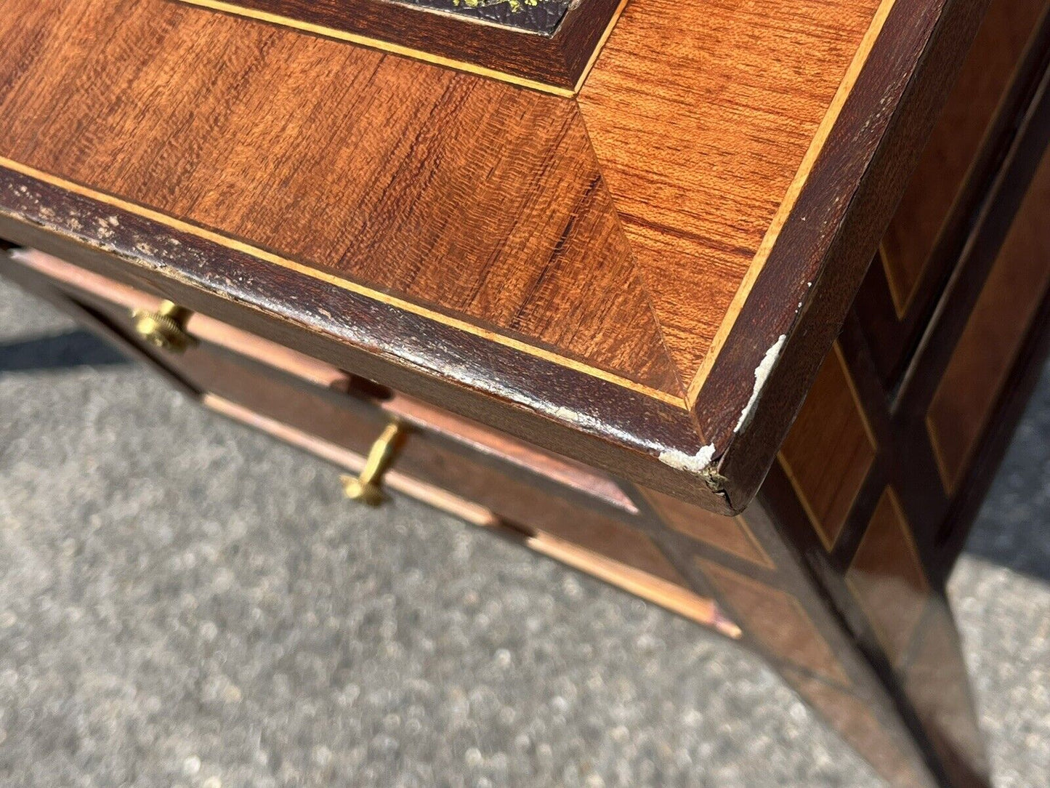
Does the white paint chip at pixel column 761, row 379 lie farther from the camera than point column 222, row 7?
No.
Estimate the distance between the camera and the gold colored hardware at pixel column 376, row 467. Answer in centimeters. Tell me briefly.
It's 44.6 centimeters away.
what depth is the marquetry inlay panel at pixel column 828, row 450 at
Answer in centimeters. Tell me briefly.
I'd estimate 36.7 centimeters.
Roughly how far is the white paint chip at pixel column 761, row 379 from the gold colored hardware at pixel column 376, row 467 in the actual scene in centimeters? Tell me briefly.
I'd say 17.6 centimeters.
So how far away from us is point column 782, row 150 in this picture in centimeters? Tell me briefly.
Roughly 31.3 centimeters.
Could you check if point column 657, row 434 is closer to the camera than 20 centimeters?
No.
